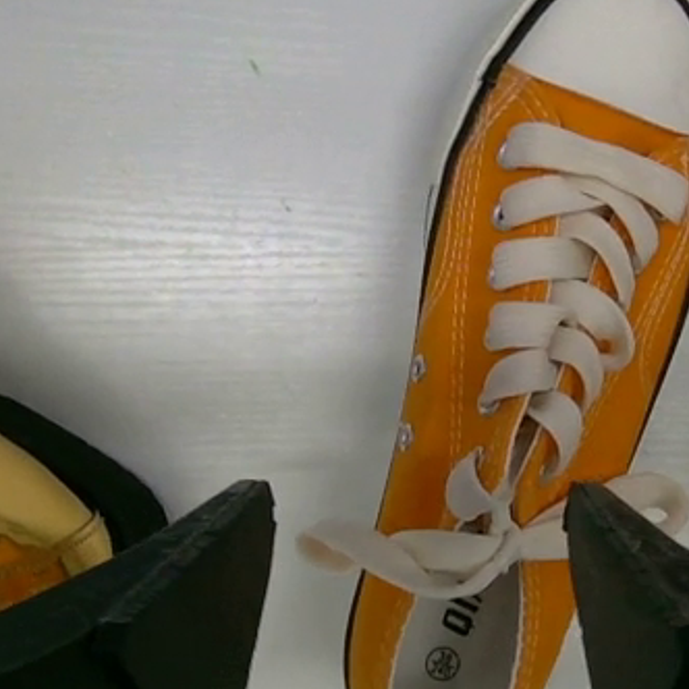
> If you kept only the pixel columns with index below width / 2, would the orange sneaker seen at column 575, row 200 still be visible?
No.
> If you were aiming the camera, would you swing it left or right to put the orange sneaker seen at column 575, row 200 dead centre?
Right.
